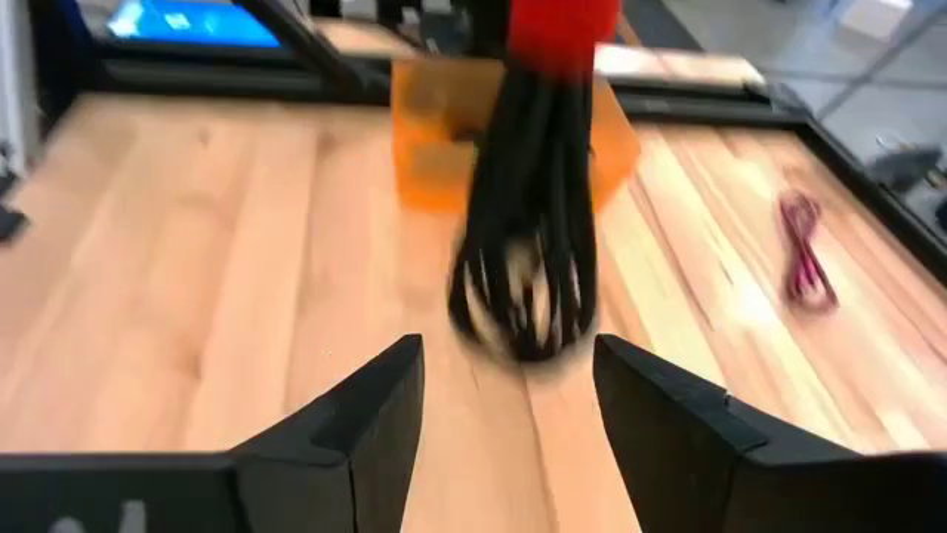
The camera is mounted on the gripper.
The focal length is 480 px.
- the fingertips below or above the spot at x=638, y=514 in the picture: Above.
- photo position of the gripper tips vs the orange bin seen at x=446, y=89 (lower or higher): Lower.
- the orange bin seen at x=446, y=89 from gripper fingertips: 359 mm.
